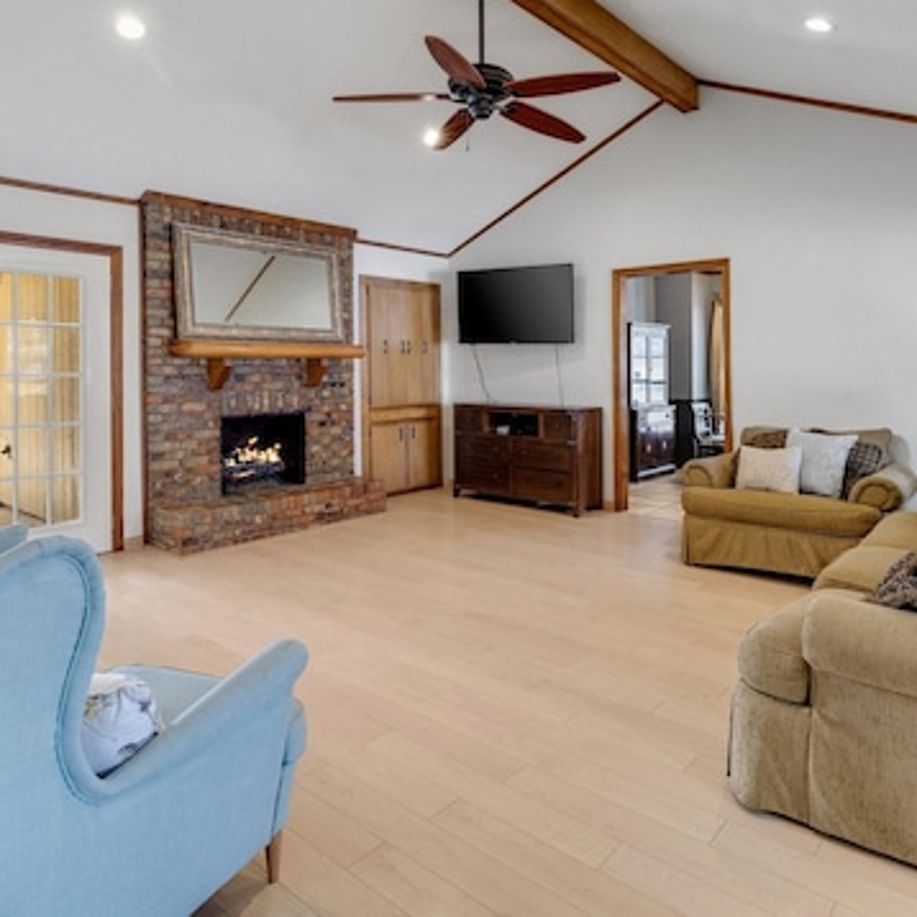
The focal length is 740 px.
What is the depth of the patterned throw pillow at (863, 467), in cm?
462.1
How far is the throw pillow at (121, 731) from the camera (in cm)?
144.1
